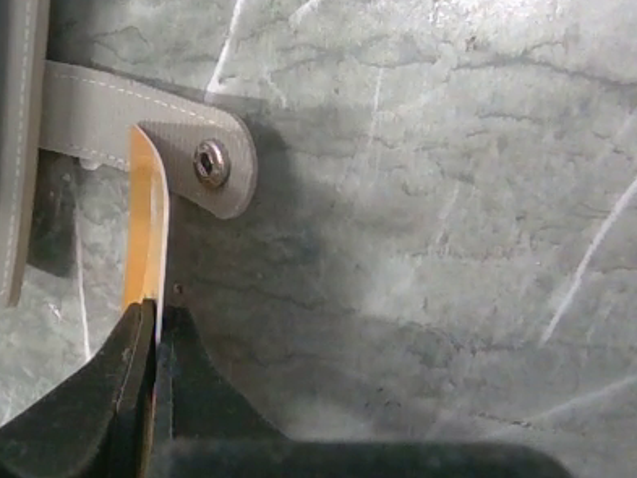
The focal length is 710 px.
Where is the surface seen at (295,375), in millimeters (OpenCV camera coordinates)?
(-5, 29, 151)

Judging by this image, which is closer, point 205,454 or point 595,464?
point 205,454

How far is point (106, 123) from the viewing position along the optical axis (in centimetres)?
15.5

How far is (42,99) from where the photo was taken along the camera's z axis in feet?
0.53

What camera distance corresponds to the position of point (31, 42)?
15.3 cm

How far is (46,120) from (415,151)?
0.09 m

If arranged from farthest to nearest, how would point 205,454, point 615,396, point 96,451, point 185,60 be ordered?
point 185,60 → point 615,396 → point 96,451 → point 205,454

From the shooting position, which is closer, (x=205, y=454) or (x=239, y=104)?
(x=205, y=454)

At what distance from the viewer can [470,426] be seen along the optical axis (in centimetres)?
13.5

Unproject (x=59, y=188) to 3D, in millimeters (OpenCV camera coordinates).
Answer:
(-67, -13, 173)

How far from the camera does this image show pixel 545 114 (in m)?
0.12

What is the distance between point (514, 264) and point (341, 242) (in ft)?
0.10

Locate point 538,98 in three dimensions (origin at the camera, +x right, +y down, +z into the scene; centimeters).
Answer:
(3.3, -2.2, 11.7)

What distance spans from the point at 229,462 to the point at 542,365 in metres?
0.10

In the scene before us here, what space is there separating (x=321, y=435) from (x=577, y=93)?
0.08 metres

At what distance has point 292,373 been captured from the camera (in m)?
0.15

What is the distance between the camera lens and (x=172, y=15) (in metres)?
0.14

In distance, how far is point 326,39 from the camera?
130 mm

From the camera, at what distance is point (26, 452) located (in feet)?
0.22

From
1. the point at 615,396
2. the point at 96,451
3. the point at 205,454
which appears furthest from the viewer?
the point at 615,396

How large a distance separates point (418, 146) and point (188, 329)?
2.03 inches

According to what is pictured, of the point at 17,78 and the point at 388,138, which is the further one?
the point at 17,78

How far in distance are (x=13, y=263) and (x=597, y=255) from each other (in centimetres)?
13.1
